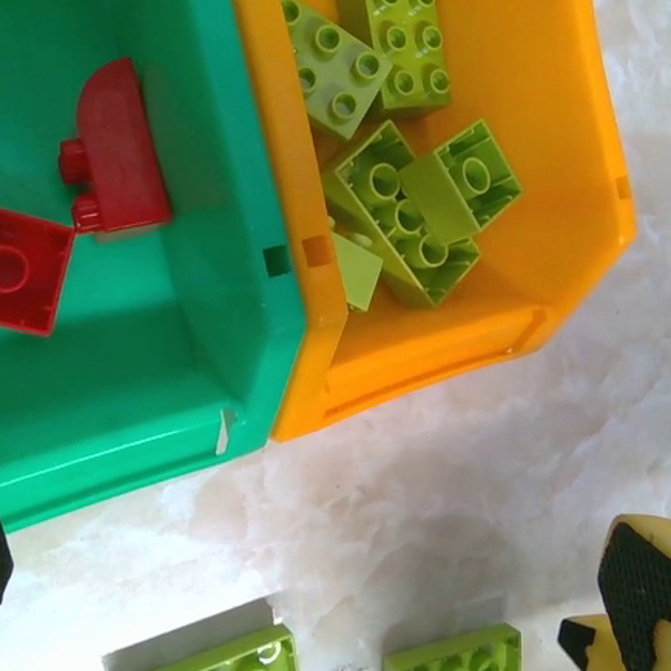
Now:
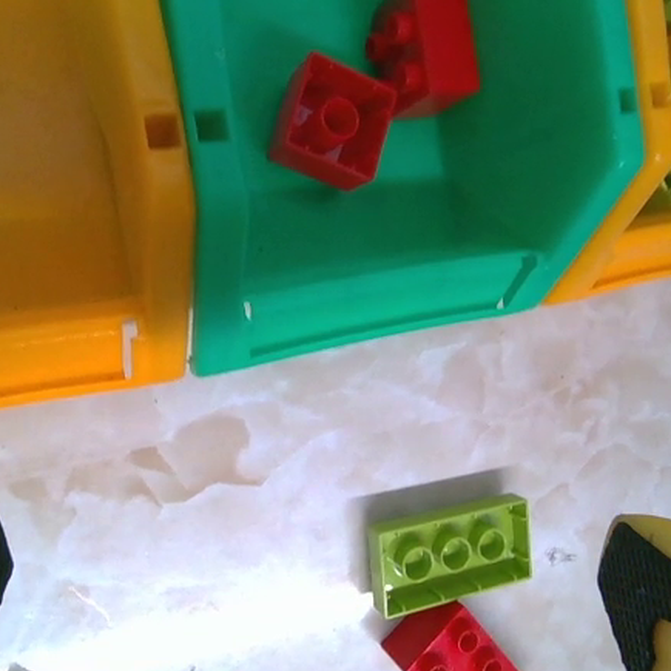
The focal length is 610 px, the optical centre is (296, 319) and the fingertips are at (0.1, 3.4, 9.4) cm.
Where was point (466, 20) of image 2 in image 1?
[148, 143]
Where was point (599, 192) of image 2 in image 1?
[265, 357]
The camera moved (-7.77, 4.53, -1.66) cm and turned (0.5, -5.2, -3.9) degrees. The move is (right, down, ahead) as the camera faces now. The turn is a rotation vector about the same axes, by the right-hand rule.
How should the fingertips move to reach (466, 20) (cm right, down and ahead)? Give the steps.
Same point in image 1: (148, 143)
Lens distortion: small
With the camera's turn undone = (148, 143) rotated by (-0.5, 5.2, 3.9) degrees = (218, 144)
Shift in x = 218 - 466 = -248 px
Pixels from centre = 218 - 296 = -78 px
Depth = (focal length · move right - pixels from centre · move ahead) / shift = (610 · (-7.77) - (-78) · (-1.66)) / (-248) = (-4739.7 - 129.48) / (-248) = -4869.18 / (-248) = 19.6 cm
Right of the camera = (x - centre x) · depth / focal length = (466 - 296) · 19.6 / 610 = 5.5 cm
Down from the camera = (y - centre y) · depth / focal length = (20 - 319) · 19.6 / 610 = -9.6 cm
Offset = (right, down, depth) - fingertips = (5.5, -9.6, 19.6) - (0.1, 3.4, 9.4) = (5.4, -13.0, 10.2) cm
Between the fingers? no
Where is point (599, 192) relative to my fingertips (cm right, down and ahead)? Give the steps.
Same point in image 1: (265, 357)
Lens distortion: small
With the camera's turn undone = (265, 357) rotated by (-0.5, 5.2, 3.9) degrees = (318, 362)
Shift in x = 318 - 599 = -281 px
Pixels from centre = 318 - 296 = 22 px
Depth = (focal length · move right - pixels from centre · move ahead) / shift = (610 · (-7.77) - 22 · (-1.66)) / (-281) = (-4739.7 - (-36.52)) / (-281) = -4703.18 / (-281) = 16.7 cm
Right of the camera = (x - centre x) · depth / focal length = (599 - 296) · 16.7 / 610 = 8.3 cm
Down from the camera = (y - centre y) · depth / focal length = (192 - 319) · 16.7 / 610 = -3.5 cm
Offset = (right, down, depth) - fingertips = (8.3, -3.5, 16.7) - (0.1, 3.4, 9.4) = (8.2, -6.9, 7.3) cm
Between the fingers? no
